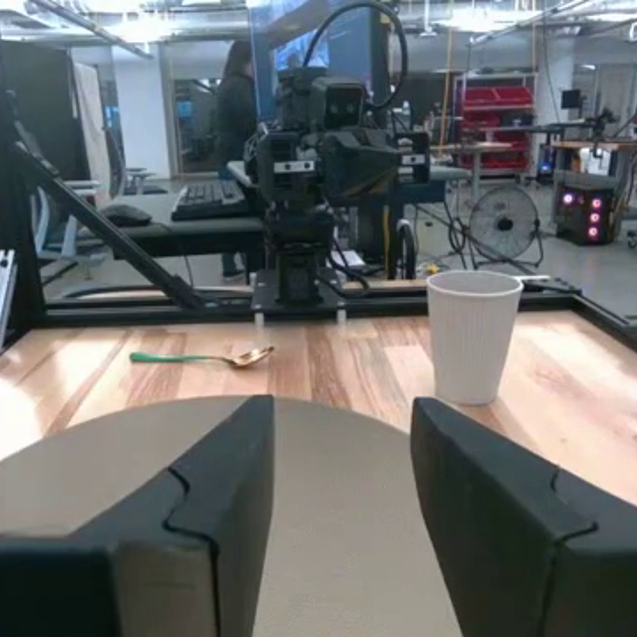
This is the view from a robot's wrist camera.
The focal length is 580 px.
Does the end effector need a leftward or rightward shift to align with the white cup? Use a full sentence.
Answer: For alignment with the white cup, the direction of travel is right.
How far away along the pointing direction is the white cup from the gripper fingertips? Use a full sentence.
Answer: Projected onto the approach axis, the distance from the fingertips to the white cup comes to 0.356 m.
